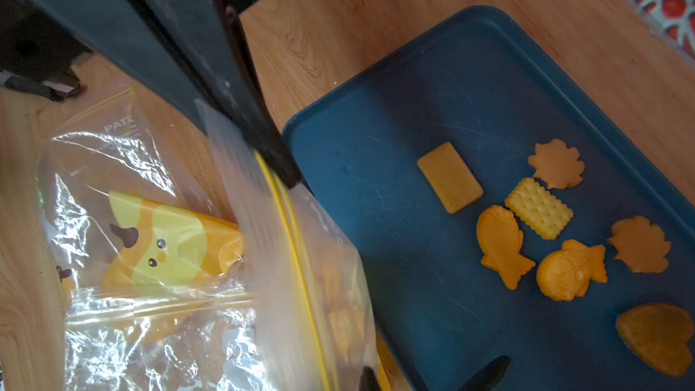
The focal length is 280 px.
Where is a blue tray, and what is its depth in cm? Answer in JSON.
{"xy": [473, 89], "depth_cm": 27.7}
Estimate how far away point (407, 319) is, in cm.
23.6
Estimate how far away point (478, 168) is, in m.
0.259
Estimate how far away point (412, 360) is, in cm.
22.9
